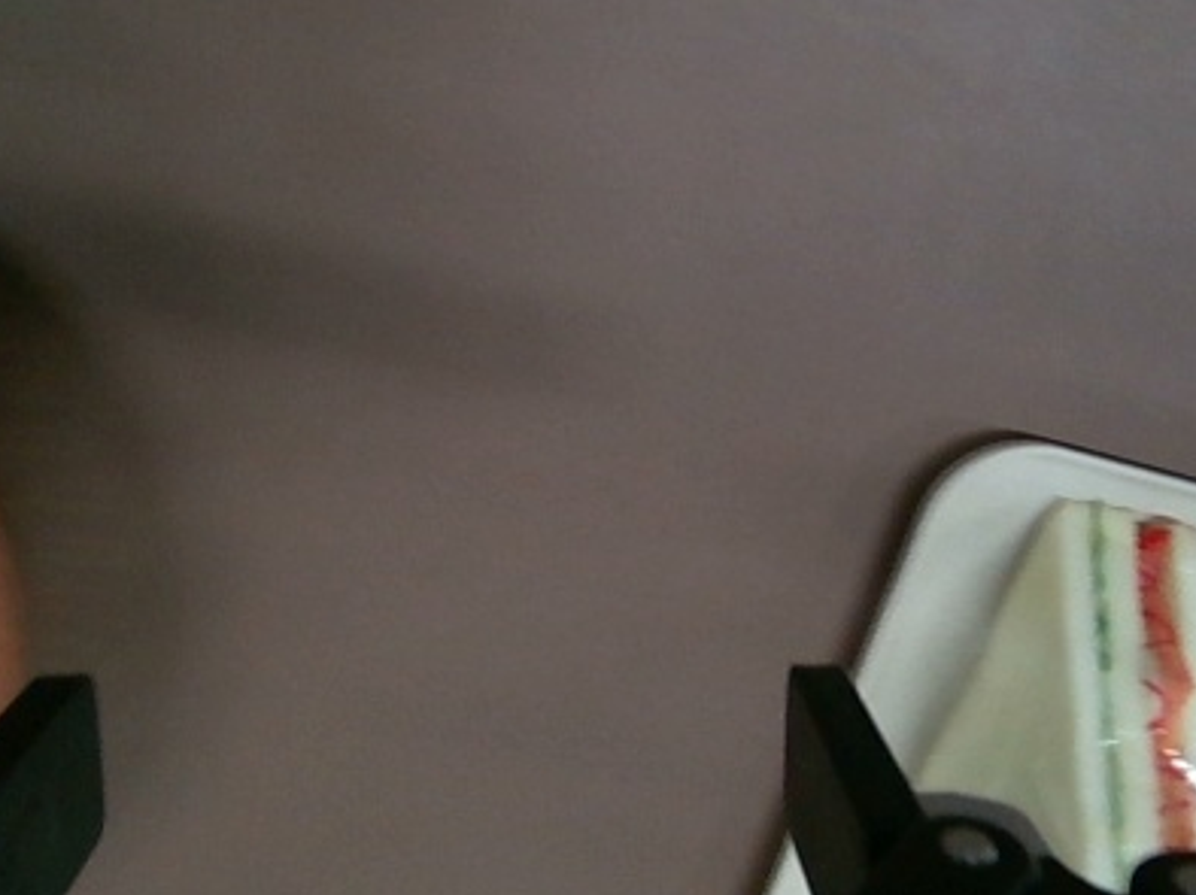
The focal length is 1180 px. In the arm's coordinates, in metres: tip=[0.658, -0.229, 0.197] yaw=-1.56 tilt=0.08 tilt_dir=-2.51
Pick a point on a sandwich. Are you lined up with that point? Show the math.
Sandwich: at (1103, 678)
Going straight down, the gripper lands at: (520, 320)
Error right in the picture ~ 0.176 m
Error up in the picture ~ -0.110 m
Picture right, in the arm's axes = (cos(yaw), sin(yaw)) = (cos(-1.56), sin(-1.56)) = (0.011, -1.000)
Picture up, in the arm's axes = (-sin(yaw), cos(yaw)) = (1.000, 0.011)
Move = error right * picture right + error up * picture up = 0.176 * (0.011, -1.000) + (-0.110) * (1.000, 0.011) = (-0.108, -0.177) m
New position = tip + move = (0.658, -0.229) + (-0.108, -0.177) = (0.550, -0.406) m
Length of the move = sqrt((-0.108)**2 + (-0.177)**2) = 0.207 m
Lined up (within 0.02 m)? 0.207 >= 0.02, so no
